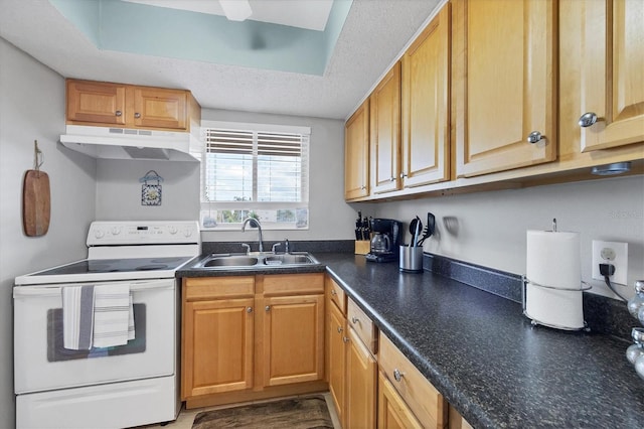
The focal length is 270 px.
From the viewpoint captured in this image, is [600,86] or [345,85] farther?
[345,85]

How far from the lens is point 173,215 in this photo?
7.54ft

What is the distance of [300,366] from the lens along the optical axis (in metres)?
1.84

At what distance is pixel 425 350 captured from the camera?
0.71 meters

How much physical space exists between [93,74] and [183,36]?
731 mm

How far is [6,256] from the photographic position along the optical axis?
1.43 m

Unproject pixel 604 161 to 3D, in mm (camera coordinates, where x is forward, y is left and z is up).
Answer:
(593, -623, 117)

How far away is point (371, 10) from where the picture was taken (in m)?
1.20

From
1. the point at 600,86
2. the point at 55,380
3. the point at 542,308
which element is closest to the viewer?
the point at 600,86

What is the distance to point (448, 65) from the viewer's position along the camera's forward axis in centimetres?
108

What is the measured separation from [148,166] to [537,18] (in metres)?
2.55

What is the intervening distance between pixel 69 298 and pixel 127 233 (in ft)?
2.43

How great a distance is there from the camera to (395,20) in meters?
1.26

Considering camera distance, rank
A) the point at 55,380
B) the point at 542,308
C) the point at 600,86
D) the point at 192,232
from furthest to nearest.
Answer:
the point at 192,232, the point at 55,380, the point at 542,308, the point at 600,86

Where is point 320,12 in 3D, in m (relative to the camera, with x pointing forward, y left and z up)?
(1.64, 0.01, 1.23)

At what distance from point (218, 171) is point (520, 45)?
87.9 inches

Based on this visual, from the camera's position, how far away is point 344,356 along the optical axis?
141 cm

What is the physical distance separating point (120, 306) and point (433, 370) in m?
1.64

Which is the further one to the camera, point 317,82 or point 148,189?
point 148,189

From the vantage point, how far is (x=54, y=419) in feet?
4.84

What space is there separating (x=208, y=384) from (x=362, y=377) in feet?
3.71

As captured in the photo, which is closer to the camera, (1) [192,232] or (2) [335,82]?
(2) [335,82]

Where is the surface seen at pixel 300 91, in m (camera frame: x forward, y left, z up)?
(1.99, 0.16, 0.91)
